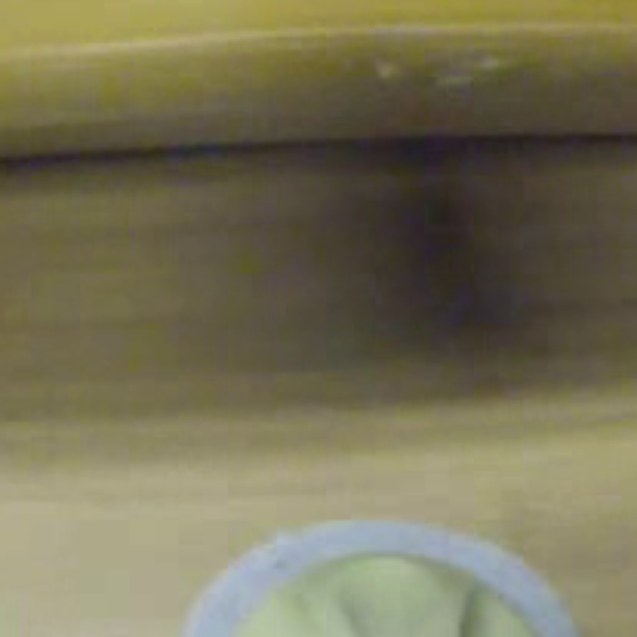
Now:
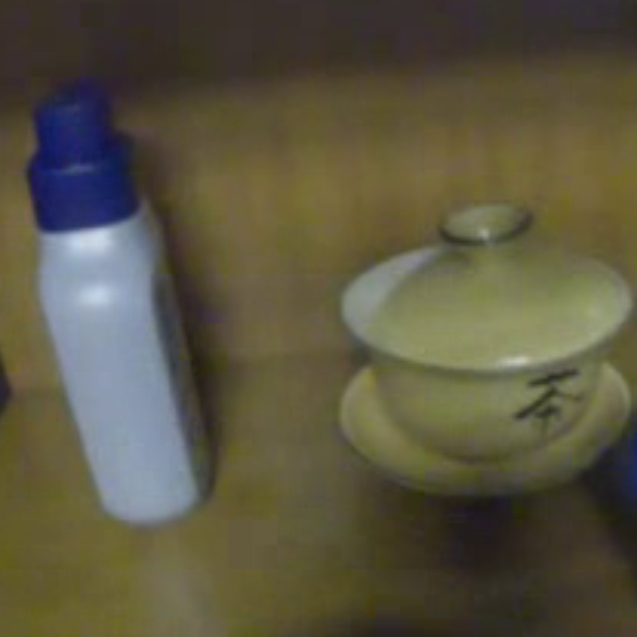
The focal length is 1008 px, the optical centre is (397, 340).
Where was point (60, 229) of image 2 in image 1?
out of view
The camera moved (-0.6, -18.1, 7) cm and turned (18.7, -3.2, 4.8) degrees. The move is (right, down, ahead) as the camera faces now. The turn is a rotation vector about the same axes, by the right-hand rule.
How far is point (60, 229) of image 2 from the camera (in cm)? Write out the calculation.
In image 1: out of view, so can't triangulate
Estimated depth ≈ 24.8 cm
